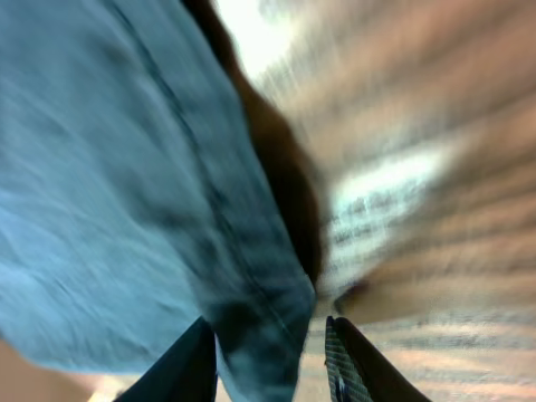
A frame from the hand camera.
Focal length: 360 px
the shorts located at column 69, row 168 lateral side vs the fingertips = left
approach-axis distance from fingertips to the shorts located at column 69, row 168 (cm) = 1.9
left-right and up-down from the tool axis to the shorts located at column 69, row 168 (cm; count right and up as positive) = [-5.6, 3.9]
